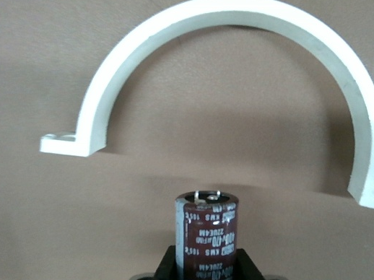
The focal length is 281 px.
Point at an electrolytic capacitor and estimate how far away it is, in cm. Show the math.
Location: (207, 242)
Edges: (175, 245), (236, 246)
Size in pixels = √((236 - 175)² + (246 - 245)²) = 61 px
Physical size ≈ 2.8 cm
Distance = focal length × physical size / size in pixels = 281 × 2.8 / 61 = 12.9 cm
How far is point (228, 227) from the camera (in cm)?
12.6
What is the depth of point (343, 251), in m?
0.187
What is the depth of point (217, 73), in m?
0.159
